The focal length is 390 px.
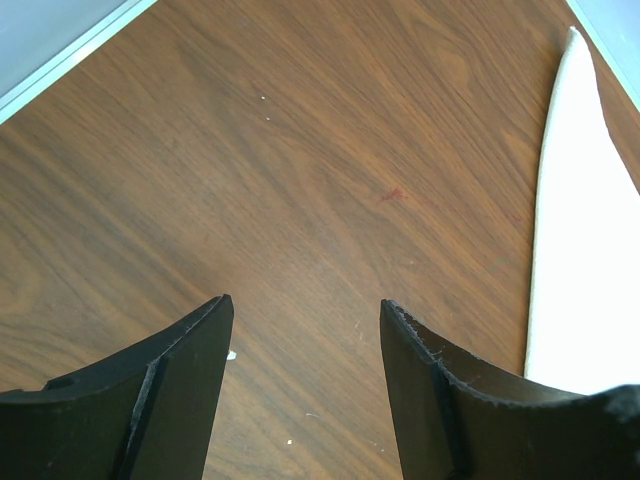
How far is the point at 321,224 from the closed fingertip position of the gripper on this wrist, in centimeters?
17.8

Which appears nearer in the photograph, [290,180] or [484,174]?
[290,180]

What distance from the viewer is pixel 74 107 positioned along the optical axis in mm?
267

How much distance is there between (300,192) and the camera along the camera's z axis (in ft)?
1.037

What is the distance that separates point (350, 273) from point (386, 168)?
0.097m

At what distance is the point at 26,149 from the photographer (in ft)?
0.847

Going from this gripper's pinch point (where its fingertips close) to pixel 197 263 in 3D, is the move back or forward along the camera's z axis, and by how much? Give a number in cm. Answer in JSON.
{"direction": "forward", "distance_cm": 14.4}

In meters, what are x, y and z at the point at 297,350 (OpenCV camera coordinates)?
(-0.024, 0.087, 0.316)

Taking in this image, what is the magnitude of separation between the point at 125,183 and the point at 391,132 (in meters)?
0.218

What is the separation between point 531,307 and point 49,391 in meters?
0.410

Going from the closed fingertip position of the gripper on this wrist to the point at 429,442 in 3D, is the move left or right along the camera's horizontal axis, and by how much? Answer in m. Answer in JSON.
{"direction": "right", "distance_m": 0.030}

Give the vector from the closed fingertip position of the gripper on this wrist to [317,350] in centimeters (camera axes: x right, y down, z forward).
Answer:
(0.1, 6.4, 17.3)

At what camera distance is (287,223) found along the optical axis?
0.313 meters

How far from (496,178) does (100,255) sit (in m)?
0.347

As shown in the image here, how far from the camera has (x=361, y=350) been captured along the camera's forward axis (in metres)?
0.333

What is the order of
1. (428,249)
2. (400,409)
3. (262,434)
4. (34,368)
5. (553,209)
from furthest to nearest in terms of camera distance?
(553,209) → (428,249) → (262,434) → (34,368) → (400,409)

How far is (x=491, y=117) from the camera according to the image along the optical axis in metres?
0.374

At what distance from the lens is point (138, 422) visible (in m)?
0.073

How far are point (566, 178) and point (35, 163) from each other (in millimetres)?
469

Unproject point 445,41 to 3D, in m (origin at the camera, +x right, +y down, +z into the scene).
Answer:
(0.110, -0.187, 0.358)

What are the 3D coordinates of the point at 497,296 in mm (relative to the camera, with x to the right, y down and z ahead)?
(166, 52, 376)

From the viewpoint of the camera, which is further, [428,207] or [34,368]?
[428,207]

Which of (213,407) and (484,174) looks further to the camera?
(484,174)

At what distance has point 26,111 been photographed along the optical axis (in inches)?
10.19

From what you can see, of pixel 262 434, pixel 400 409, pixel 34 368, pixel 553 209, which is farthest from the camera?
pixel 553 209

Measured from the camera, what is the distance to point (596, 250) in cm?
41.6

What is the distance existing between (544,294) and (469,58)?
24.5 centimetres
